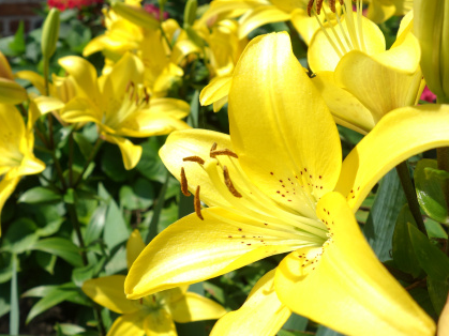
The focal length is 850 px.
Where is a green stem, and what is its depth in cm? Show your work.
Location: (410, 195)
Endpoints: (400, 163), (425, 234)
Size in pixels = sqrt((425 - 400)**2 + (234 - 163)**2) = 75 px
Physical size ~ 5.3 cm
Distance = focal length * physical size / size in pixels = 850 * 5.3 / 75 = 60.1 cm
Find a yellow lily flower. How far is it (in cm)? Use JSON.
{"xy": [361, 61], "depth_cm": 57.6}
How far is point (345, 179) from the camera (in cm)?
60.0
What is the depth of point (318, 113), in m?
0.597
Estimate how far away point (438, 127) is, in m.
0.555
